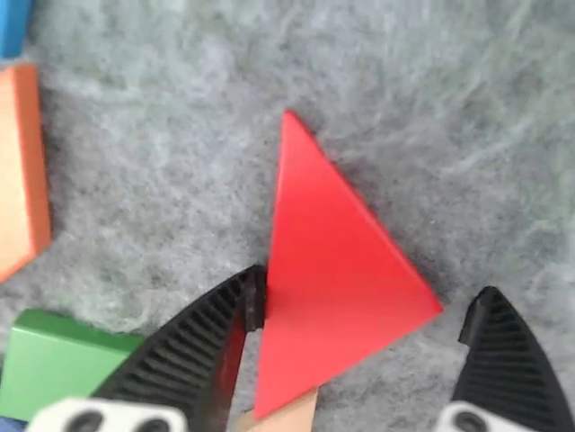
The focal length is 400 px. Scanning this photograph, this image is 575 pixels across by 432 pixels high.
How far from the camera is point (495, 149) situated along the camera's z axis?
0.105m

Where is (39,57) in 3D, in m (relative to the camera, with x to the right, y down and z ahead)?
(-0.062, -0.038, 0.097)

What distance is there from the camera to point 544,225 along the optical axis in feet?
0.369

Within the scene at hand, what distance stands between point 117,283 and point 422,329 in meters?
0.093

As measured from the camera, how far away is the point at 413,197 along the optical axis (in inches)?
4.33

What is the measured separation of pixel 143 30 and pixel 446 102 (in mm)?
75

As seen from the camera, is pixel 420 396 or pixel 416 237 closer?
pixel 416 237

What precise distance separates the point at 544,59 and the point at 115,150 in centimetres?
10.9

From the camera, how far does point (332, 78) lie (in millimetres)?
99

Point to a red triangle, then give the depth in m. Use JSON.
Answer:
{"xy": [332, 271], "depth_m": 0.107}

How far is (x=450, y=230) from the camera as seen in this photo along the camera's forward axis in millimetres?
113

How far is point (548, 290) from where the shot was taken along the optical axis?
0.120 m

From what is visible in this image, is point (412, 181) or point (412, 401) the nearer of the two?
point (412, 181)

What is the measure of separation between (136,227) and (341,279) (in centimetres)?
5.9

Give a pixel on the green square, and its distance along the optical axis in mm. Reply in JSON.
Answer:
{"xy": [54, 364], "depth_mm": 119}

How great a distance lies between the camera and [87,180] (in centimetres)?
10.9

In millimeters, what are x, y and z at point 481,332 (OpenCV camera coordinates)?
(45, 28, 98)

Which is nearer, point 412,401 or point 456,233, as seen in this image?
point 456,233

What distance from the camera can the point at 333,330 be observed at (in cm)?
11.4
